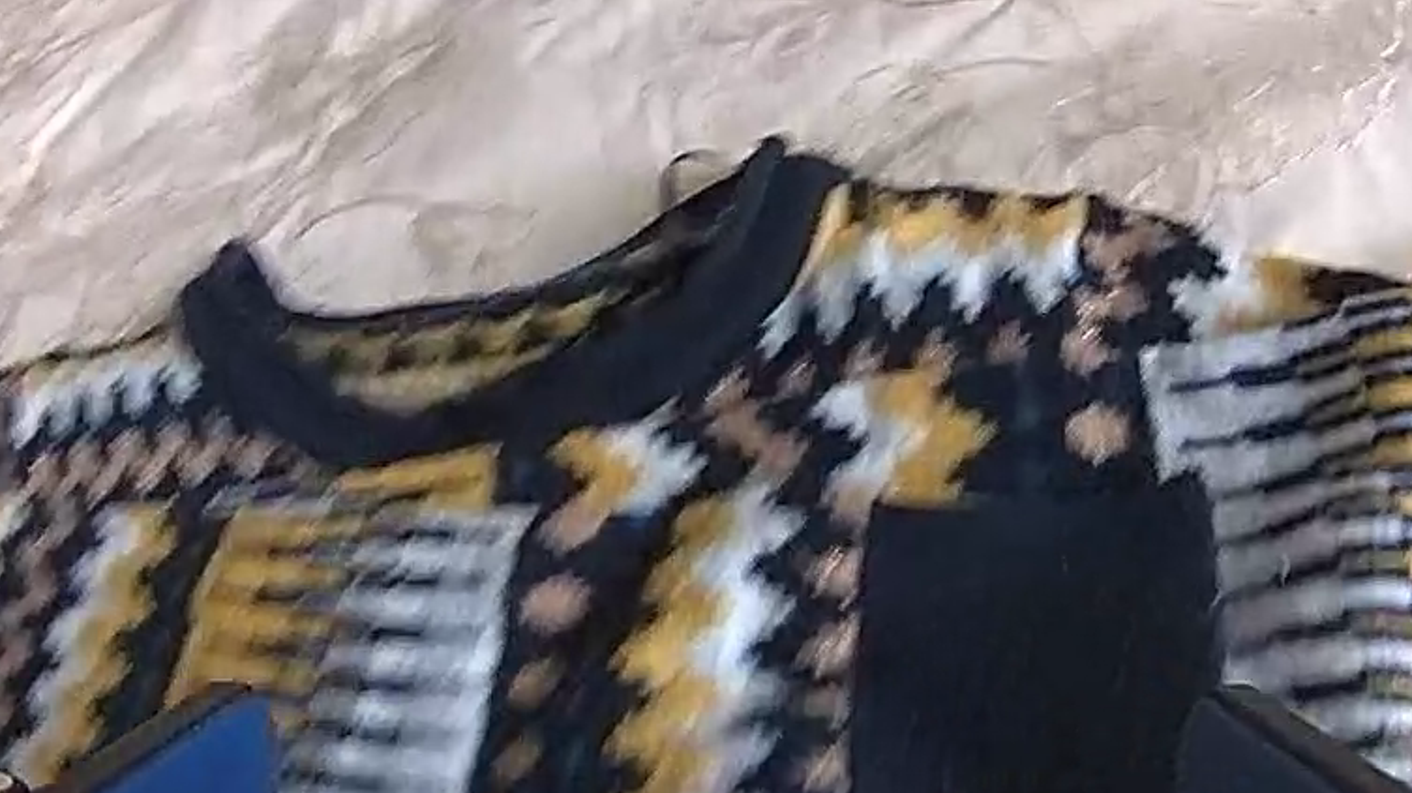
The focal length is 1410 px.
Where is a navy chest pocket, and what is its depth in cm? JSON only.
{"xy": [1019, 649], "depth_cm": 24.2}
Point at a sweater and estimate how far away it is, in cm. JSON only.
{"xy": [644, 572], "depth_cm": 27.9}
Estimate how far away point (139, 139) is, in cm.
51.1
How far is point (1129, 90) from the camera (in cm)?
33.0
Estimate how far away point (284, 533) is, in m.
0.317
